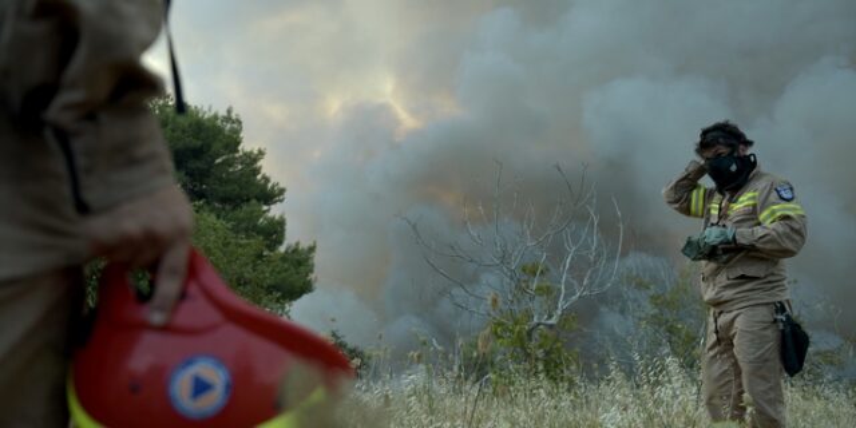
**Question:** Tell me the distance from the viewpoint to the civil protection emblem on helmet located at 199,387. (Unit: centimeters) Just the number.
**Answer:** 160.5

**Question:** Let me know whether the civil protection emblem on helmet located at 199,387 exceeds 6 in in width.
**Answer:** no

